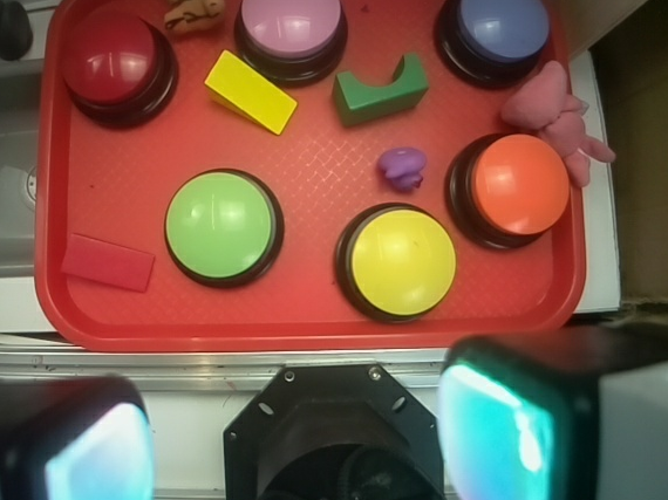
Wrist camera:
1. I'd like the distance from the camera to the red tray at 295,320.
11.2 inches
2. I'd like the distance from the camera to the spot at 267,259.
10.5 inches
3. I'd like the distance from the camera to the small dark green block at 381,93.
10.7 inches
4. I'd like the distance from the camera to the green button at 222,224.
9.9 inches
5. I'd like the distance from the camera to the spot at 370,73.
12.0 inches
